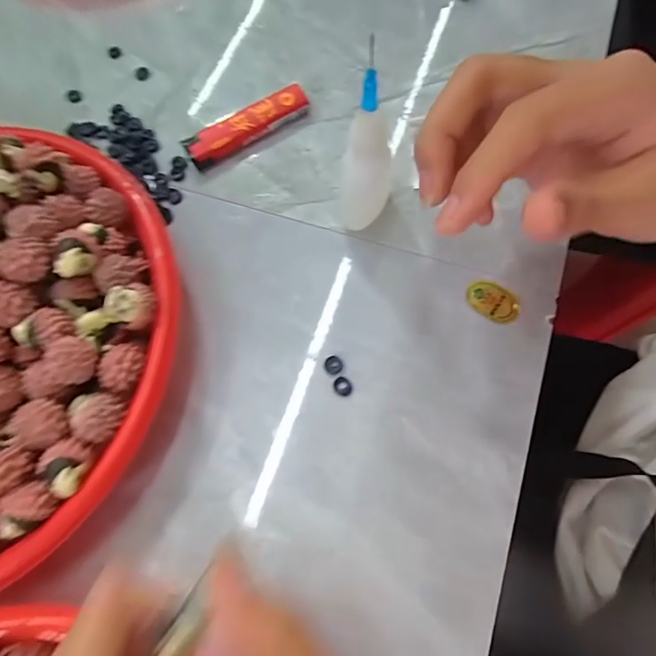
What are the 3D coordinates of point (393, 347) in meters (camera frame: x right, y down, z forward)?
(0.033, 0.010, 0.220)

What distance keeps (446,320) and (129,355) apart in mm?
149

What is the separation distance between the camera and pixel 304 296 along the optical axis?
23.0 cm

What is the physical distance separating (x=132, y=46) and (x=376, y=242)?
215 mm

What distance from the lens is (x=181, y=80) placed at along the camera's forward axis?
28.3cm

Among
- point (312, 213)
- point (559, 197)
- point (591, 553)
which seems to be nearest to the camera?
point (559, 197)

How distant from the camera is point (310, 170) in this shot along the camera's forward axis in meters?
0.26

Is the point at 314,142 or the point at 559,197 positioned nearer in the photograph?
the point at 559,197

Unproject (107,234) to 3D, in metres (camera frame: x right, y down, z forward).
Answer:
(-0.105, -0.044, 0.209)

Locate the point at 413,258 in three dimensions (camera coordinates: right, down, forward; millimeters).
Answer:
(46, -37, 235)

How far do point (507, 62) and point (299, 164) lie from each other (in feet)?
0.43

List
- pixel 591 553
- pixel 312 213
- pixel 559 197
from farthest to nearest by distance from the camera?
pixel 591 553
pixel 312 213
pixel 559 197

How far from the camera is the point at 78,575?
0.19 m

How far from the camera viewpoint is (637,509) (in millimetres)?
299

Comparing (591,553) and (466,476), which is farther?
(591,553)

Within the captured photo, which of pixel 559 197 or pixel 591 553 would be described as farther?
pixel 591 553

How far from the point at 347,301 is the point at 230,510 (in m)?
0.11

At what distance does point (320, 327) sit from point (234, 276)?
0.178 ft

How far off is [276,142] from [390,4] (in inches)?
5.29

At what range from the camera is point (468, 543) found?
0.19 m

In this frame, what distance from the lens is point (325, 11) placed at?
29.5 centimetres

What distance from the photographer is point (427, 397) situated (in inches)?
8.28

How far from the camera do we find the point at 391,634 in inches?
7.05
